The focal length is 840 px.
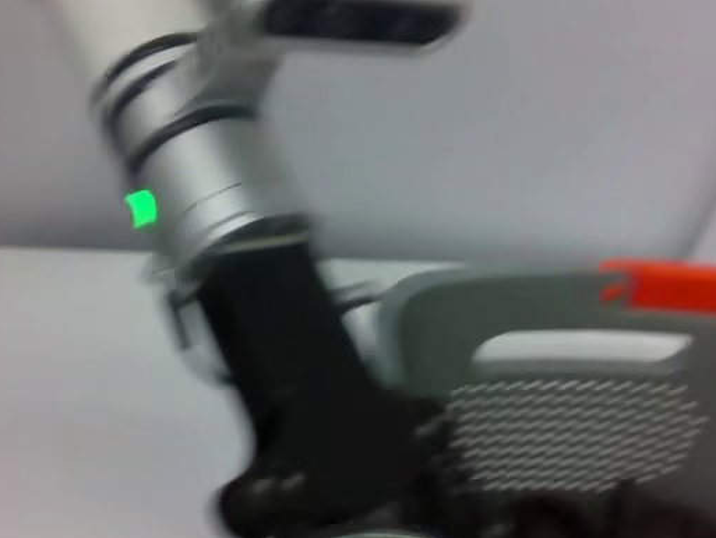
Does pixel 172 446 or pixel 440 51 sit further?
pixel 440 51

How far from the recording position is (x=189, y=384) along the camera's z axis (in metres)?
0.572

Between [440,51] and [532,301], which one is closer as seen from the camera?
[532,301]

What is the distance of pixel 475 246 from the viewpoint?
0.729 metres

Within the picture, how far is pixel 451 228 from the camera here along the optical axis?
0.716 meters

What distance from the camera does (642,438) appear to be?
0.479 meters

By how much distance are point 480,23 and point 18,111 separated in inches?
13.52

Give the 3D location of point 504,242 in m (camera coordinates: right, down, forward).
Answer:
(0.125, -0.023, 0.726)

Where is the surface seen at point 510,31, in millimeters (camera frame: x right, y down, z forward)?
(106, -165, 597)

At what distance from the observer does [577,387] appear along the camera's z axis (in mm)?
455

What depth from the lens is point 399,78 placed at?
622mm

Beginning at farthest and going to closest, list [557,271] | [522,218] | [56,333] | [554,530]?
1. [522,218]
2. [56,333]
3. [554,530]
4. [557,271]

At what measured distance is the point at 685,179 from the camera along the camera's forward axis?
68.1cm

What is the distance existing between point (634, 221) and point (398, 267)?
0.200 meters

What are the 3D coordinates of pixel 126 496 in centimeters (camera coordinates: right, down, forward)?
(-13.8, 13.6, 50.2)

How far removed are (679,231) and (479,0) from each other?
274 mm

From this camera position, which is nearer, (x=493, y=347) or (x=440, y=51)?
(x=493, y=347)

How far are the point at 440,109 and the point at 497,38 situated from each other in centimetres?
6.7

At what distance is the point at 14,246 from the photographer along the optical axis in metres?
0.698

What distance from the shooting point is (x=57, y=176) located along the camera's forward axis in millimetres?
672

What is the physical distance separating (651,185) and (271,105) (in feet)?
1.009

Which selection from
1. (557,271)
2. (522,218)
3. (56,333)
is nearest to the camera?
(557,271)

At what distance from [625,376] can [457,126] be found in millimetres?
266
